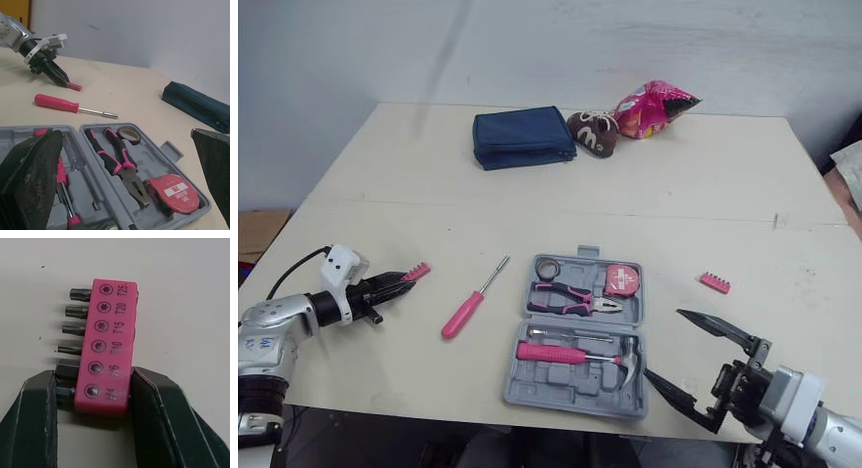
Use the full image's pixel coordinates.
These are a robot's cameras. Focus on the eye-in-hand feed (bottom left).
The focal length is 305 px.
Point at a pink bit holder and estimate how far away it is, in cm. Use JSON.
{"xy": [108, 343], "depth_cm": 9.4}
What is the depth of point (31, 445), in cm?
6.4
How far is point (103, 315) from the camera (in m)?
0.098
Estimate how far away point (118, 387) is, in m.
0.088
